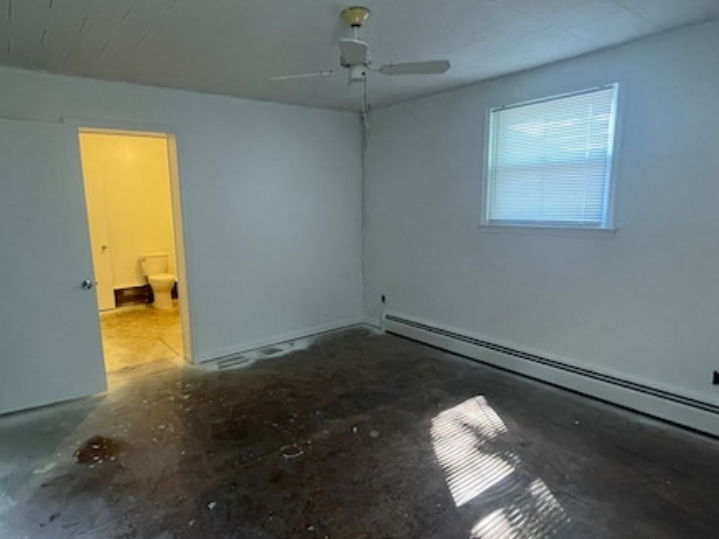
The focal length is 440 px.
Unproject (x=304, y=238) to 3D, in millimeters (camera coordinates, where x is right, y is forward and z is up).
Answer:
(-619, 4690, 328)

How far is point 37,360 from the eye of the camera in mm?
3039

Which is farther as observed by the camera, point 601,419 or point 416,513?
point 601,419

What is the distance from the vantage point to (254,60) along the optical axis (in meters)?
2.96

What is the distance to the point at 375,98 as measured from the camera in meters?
4.31

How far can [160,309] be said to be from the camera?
5932 mm

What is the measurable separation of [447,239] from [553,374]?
1.51 m

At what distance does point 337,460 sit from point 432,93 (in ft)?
10.9

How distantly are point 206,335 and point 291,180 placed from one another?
177 centimetres

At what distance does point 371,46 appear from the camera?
282 centimetres

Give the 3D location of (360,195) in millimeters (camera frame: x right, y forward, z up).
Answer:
(-20, 5134, 850)

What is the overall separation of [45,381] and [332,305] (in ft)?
9.48

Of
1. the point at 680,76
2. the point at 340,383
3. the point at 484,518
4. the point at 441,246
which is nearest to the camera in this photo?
the point at 484,518

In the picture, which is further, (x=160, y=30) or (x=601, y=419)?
(x=601, y=419)

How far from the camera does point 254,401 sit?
3.23m

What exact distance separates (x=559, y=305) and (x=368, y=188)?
2412 mm

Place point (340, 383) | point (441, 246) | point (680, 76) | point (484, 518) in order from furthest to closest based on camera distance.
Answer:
point (441, 246)
point (340, 383)
point (680, 76)
point (484, 518)

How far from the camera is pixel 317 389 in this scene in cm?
346

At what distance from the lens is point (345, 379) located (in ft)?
12.1

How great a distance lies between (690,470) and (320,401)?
2221 mm

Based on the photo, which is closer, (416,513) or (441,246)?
(416,513)

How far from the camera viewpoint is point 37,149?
9.61 ft

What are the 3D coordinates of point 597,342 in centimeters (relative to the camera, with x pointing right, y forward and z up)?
(174, 340, -55)
